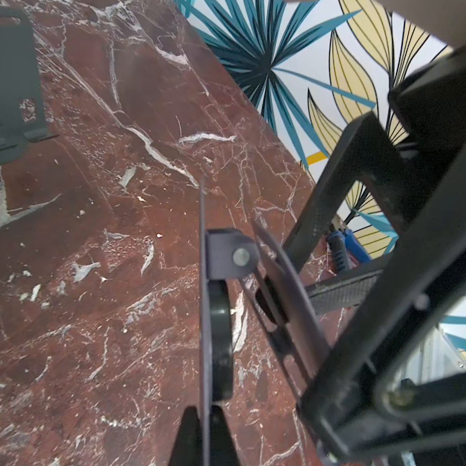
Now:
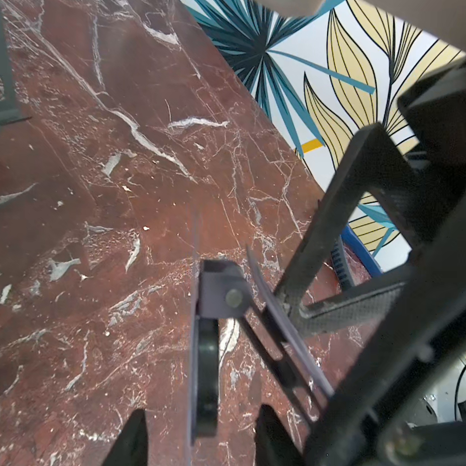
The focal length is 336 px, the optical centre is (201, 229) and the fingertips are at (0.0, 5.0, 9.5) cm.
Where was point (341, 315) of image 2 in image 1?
[332, 298]
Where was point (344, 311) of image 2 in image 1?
[335, 293]
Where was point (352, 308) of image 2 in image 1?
[343, 291]
